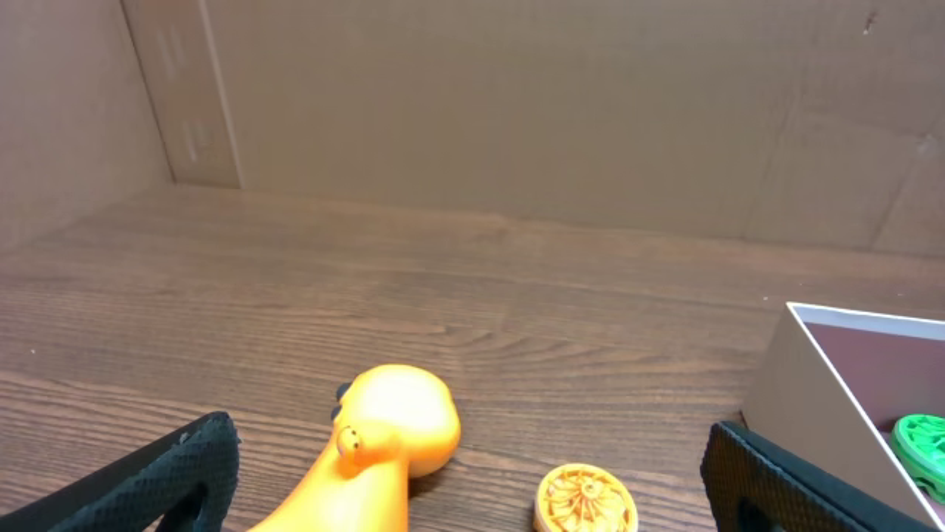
**How far does the TCP still need to travel forward to reach the level of the green finned wheel toy @ (920, 429) in centimetres? Number only.**
15.2

**Please report the left/right offset of the green finned wheel toy @ (920, 429) from the gripper. [centimetres] Number only. Count right as positive.**
27.9

**In the gripper frame, how far must I translate up or down so I'm aligned with the yellow disc in centimetres? Number only. Count up as positive.**
-14.5

